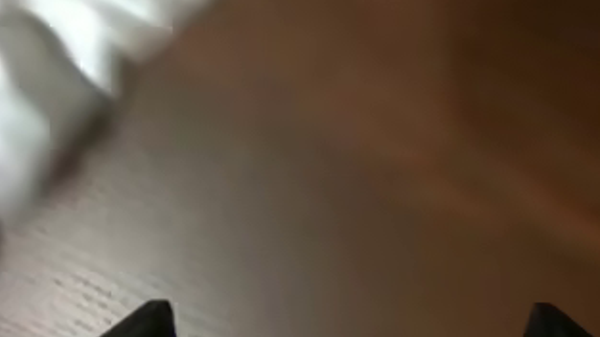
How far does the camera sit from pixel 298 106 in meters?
0.223

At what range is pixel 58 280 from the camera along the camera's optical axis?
0.238 meters

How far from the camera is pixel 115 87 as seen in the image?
0.741 ft

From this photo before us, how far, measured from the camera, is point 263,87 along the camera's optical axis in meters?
0.223

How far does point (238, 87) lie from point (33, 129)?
75 millimetres

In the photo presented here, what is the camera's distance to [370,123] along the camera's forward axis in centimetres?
22.3

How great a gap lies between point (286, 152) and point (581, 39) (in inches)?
4.50

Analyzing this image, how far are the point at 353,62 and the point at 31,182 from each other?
124 mm

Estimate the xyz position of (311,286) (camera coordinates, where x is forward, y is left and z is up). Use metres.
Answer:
(0.233, -0.005, -0.043)

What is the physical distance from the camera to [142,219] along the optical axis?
0.763ft

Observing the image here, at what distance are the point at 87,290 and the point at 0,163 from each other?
0.181 feet

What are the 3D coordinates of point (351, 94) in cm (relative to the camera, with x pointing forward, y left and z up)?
(22.2, -1.9, 2.7)

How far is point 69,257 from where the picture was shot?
236 millimetres

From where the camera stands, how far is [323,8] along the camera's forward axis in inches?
8.57

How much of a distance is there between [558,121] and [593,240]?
0.046m

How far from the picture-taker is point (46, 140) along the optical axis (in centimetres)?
23.0

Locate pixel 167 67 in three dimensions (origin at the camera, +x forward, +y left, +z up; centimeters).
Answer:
(22.4, 4.7, 3.6)

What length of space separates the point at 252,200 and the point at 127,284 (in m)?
0.055
